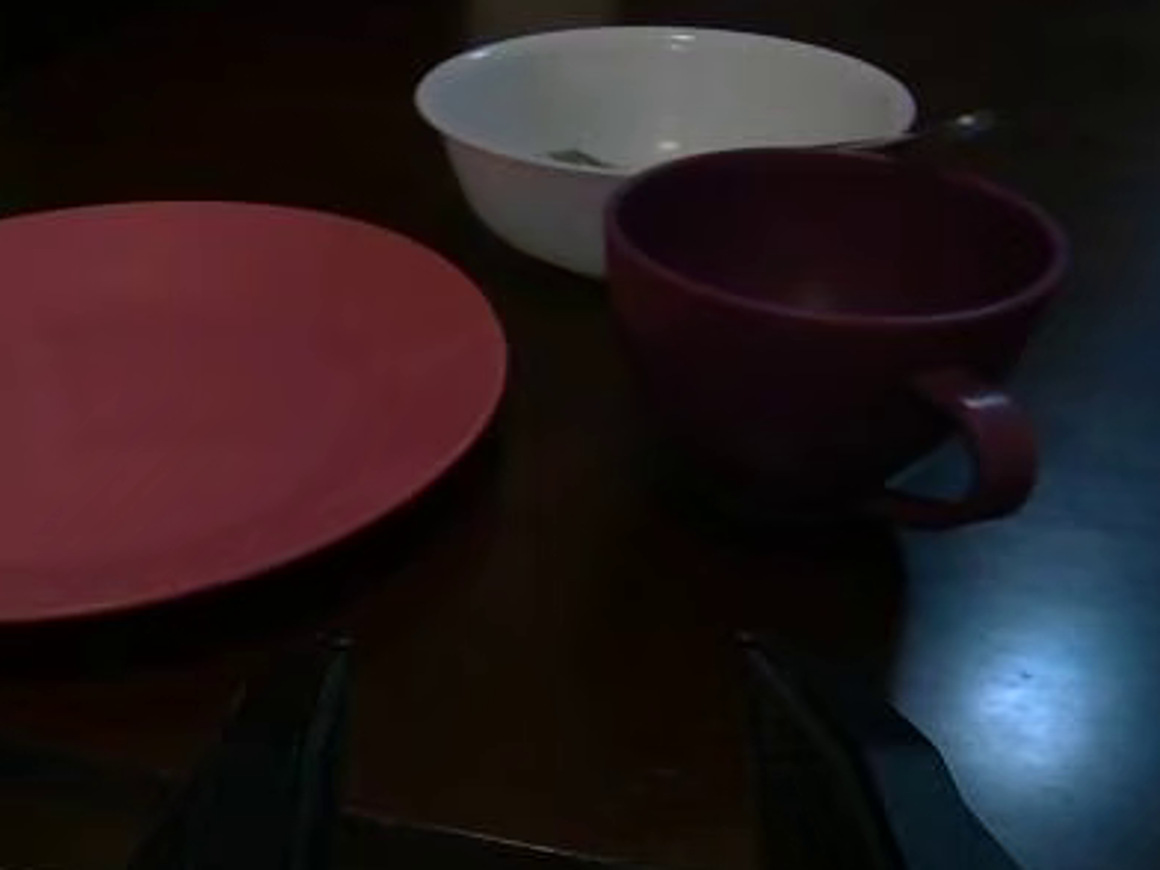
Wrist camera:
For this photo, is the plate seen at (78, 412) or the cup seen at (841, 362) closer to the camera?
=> Between the plate seen at (78, 412) and the cup seen at (841, 362), the one that comes first in depth is the cup.
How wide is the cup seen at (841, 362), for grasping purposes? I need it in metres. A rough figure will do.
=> In reality, the cup seen at (841, 362) is 0.08 m wide.
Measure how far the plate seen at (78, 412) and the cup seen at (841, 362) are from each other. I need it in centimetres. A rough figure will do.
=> The estimated distance from the cup seen at (841, 362) to the plate seen at (78, 412) is 20 cm.
